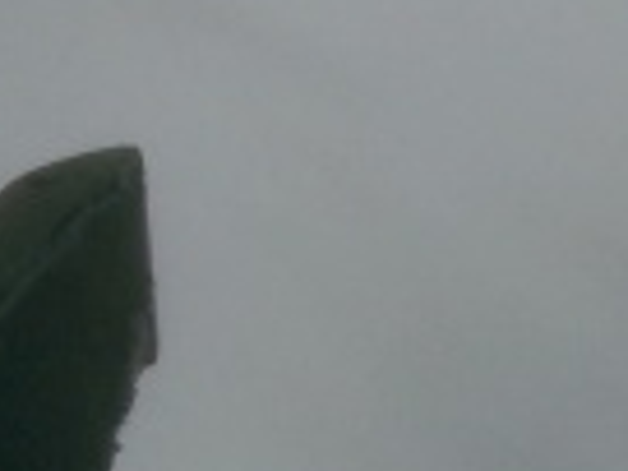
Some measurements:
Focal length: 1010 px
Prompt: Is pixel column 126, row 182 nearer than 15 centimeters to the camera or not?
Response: Yes

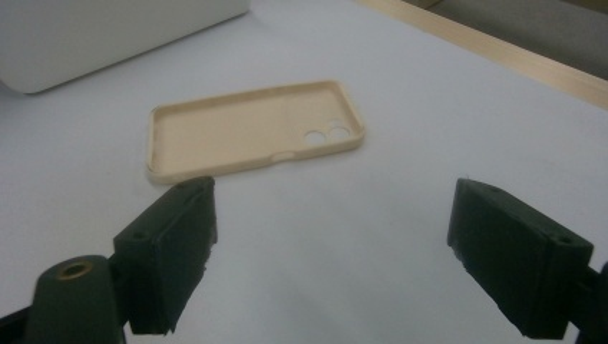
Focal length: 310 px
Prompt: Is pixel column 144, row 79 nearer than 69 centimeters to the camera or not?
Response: Yes

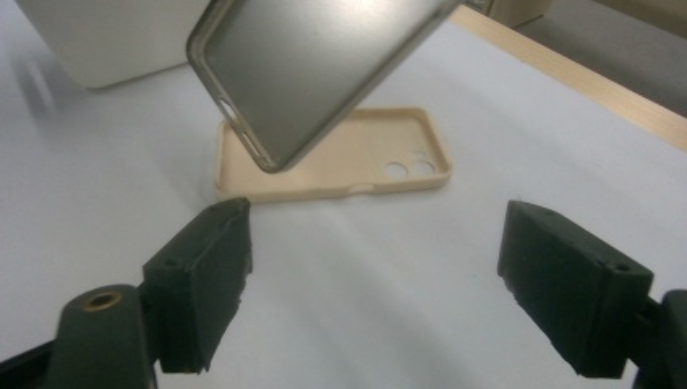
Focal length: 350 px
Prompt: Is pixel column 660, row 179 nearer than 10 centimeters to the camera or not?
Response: No

